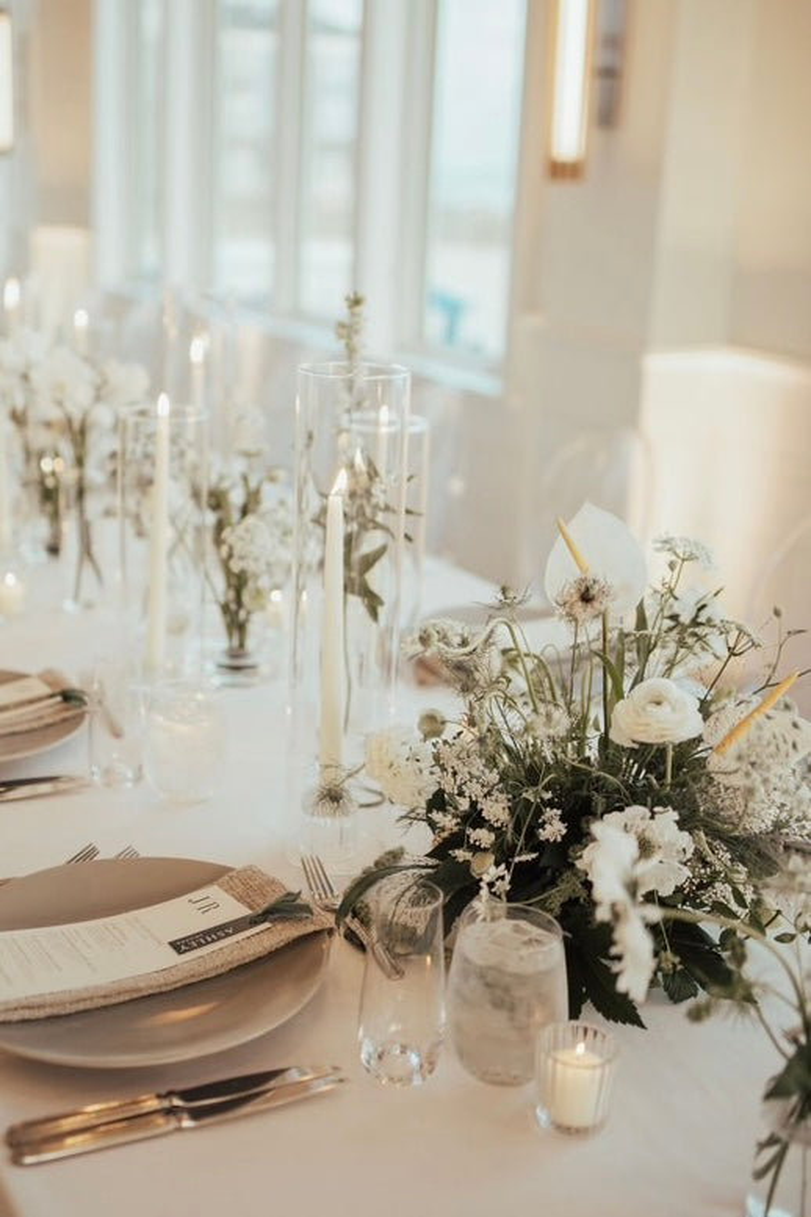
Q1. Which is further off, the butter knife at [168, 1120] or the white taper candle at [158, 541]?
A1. The white taper candle

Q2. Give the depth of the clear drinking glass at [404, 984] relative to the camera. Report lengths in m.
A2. 1.478 m

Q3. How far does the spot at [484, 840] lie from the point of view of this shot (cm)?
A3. 156.3 cm

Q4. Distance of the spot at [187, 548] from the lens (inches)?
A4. 90.1 in

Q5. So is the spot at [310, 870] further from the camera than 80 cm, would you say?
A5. Yes

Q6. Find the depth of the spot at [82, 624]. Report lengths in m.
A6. 2.378 m

